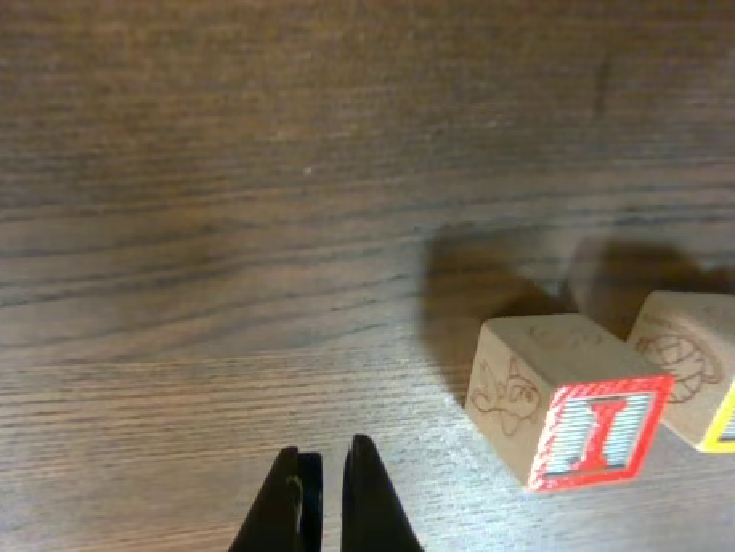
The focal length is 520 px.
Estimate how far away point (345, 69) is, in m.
0.102
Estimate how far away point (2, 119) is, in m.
0.093
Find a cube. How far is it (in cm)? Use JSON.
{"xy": [565, 398], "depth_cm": 10.7}
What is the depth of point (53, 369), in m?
0.115
